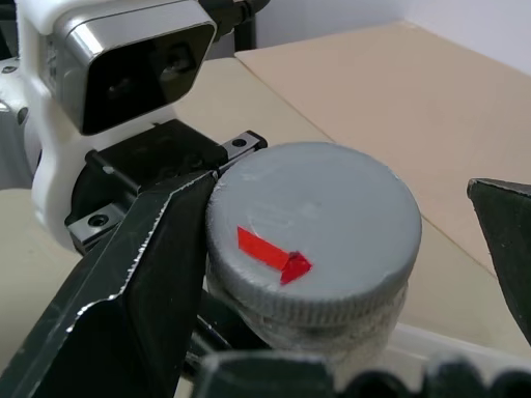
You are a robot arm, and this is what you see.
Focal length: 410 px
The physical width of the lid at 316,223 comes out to 4.6 cm.
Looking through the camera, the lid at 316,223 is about 8.8 cm away.
